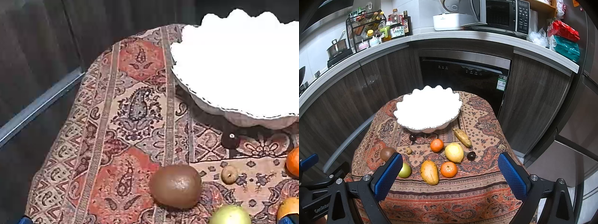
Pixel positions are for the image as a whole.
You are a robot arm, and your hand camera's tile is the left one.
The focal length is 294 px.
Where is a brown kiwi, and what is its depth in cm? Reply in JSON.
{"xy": [176, 186], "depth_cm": 32.7}
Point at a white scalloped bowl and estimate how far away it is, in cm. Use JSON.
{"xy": [257, 71], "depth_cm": 50.4}
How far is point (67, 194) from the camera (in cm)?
38.2
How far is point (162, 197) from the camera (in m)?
0.33
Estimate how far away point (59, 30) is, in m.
0.56
